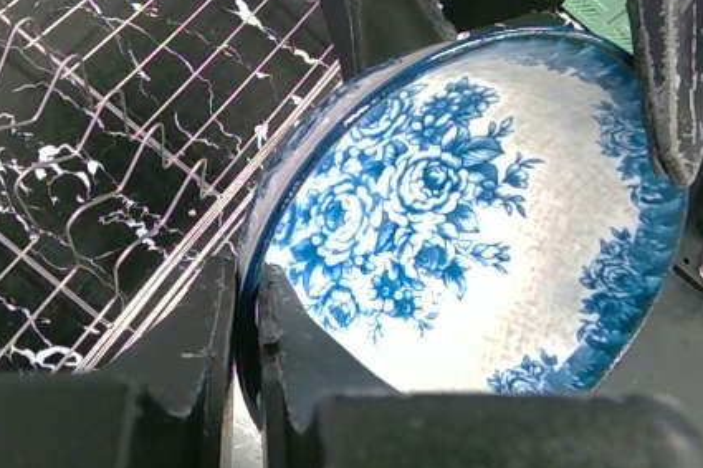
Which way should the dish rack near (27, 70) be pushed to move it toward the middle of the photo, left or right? right
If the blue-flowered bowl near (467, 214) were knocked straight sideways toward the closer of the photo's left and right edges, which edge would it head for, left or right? right
